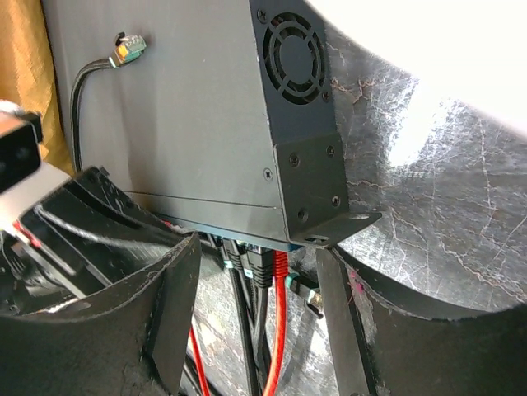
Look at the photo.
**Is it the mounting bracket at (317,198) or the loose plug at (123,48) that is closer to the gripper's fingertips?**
mounting bracket

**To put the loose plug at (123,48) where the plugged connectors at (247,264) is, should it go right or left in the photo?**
right

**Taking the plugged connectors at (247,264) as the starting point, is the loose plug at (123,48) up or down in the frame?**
up

